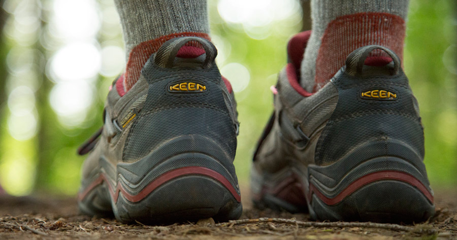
Input: the gray hiking shoe at (345, 145) how wide
Output: 106 mm
Input: What's the range from the camera to the heel pull loop at (175, 46)?
Output: 276 mm
Input: What's the real length of the twig on ground at (332, 225), longest dimension?
Output: 126 mm
Input: Please determine how far apart the rubber outsole at (352, 195) and the twig on ground at (332, 225) are.
Output: 34 mm
Input: How far from the camera would you say the rubber outsole at (352, 195) is?
Output: 279 mm
